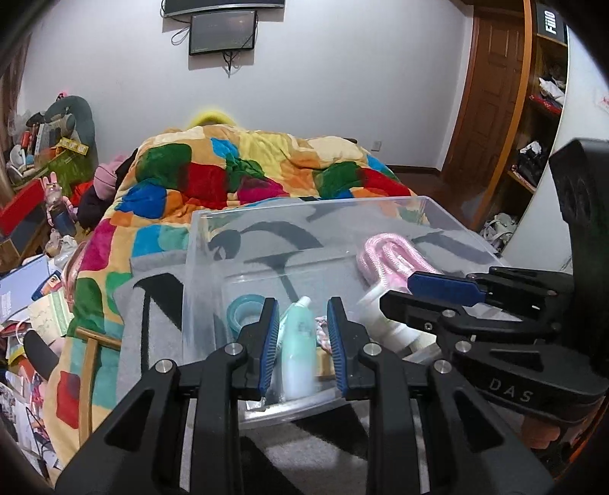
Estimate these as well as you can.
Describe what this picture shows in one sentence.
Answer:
A black gripper reaches toward a clear plastic bin holding a few small items, in a cluttered bedroom with a colorful patchwork quilt on the bed.
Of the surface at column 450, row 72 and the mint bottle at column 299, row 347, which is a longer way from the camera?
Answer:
The surface at column 450, row 72
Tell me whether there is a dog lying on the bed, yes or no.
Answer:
No, there is no dog on the bed.
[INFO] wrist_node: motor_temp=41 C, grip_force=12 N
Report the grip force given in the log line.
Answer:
12 N
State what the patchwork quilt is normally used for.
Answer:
Keeping warm in bed
